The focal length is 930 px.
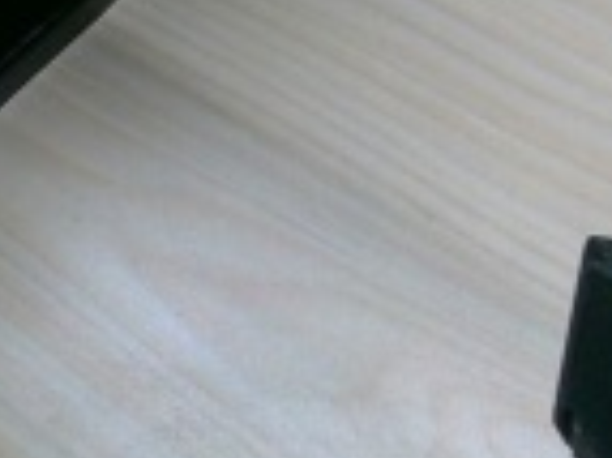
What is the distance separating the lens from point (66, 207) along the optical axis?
220 mm

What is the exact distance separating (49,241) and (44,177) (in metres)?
0.019

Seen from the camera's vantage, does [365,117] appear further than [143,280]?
Yes

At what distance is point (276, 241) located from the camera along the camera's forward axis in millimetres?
230

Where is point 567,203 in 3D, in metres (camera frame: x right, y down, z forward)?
(0.064, -0.007, 0.260)

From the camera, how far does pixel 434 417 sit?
217 millimetres

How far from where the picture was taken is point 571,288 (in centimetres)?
24.5

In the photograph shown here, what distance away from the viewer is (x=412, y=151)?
256 millimetres

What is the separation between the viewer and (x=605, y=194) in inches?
10.39

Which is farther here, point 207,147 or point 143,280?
point 207,147

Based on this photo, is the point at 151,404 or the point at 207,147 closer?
the point at 151,404

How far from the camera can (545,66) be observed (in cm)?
28.5

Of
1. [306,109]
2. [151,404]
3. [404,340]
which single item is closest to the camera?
[151,404]

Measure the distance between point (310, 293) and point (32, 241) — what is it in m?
0.066

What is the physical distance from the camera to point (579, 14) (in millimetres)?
301

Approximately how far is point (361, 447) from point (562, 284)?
0.070m

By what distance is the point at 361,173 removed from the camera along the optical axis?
248mm

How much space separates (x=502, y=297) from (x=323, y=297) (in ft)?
0.143

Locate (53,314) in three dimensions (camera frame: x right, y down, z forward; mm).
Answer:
(-57, 20, 205)

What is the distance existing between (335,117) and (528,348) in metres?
0.075

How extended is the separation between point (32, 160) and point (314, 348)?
3.23 inches

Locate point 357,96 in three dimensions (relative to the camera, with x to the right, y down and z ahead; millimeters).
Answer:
(13, -36, 262)

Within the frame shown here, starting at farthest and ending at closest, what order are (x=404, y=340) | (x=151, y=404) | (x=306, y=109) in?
(x=306, y=109)
(x=404, y=340)
(x=151, y=404)
